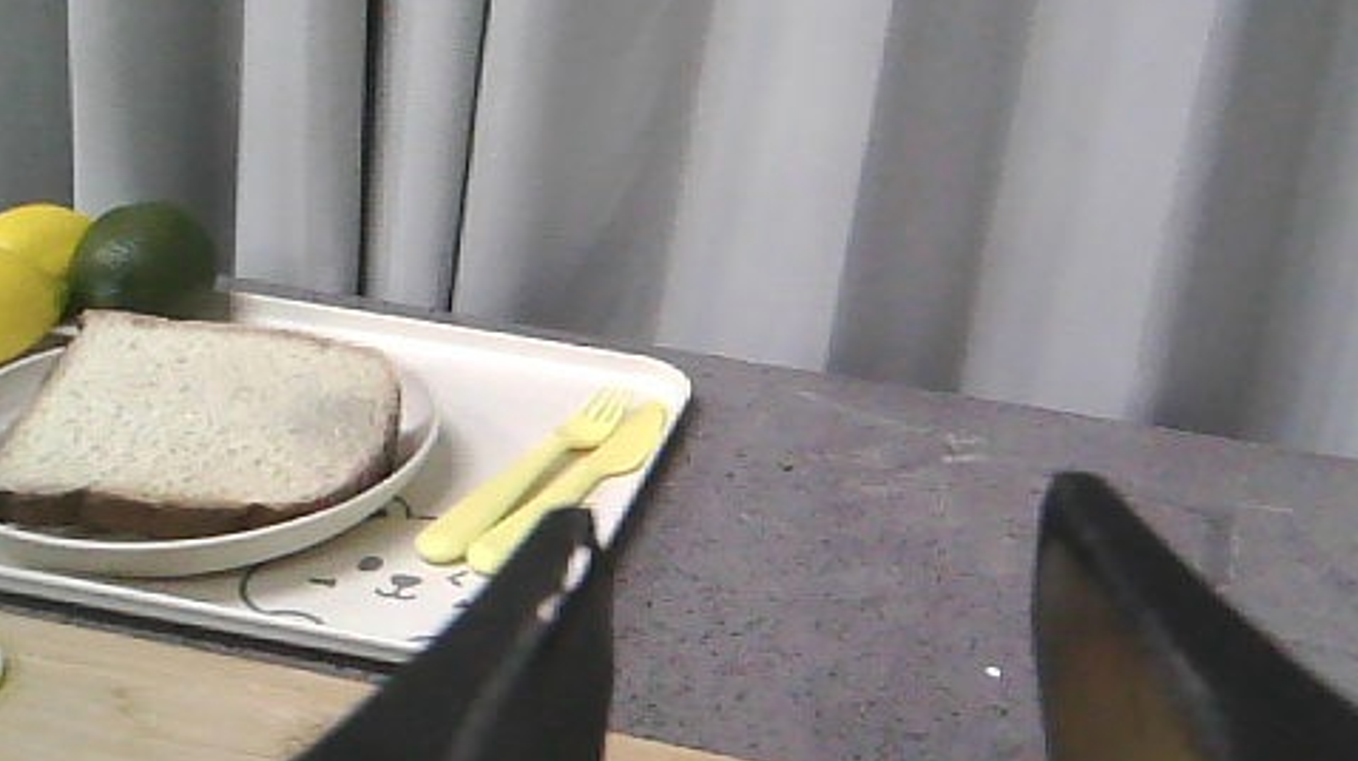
Question: Would moving the bread left or right bring it to the horizontal centre of the image?
Answer: Right

Question: Given the tray at x=350, y=597, is the bread down or up from it in the picture?
Answer: Up

Question: Is the bread narrow enough to fit between fingers with a 8 centimetres opening? (yes/no)
Answer: No

Question: The camera is staying still. Which way should the tray at x=350, y=597 move so it's centred from side to side in the photo?
Answer: Right

